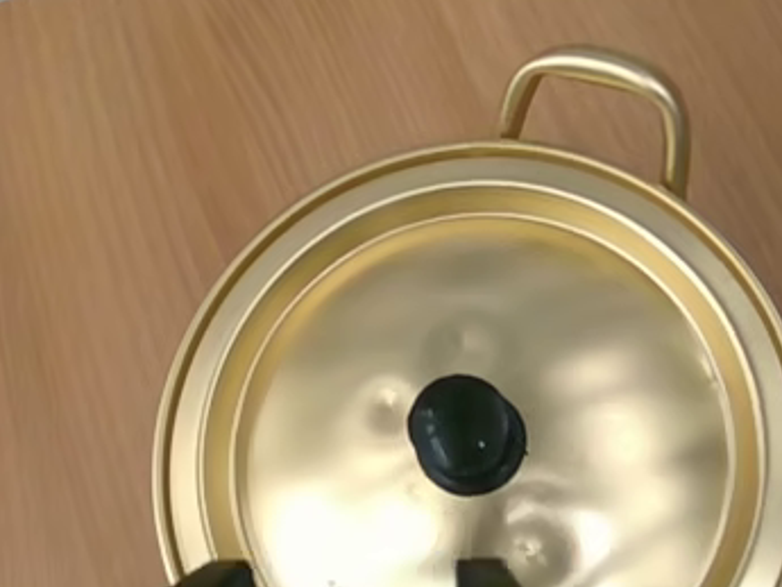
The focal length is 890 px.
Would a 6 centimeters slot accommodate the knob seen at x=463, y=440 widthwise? Yes.
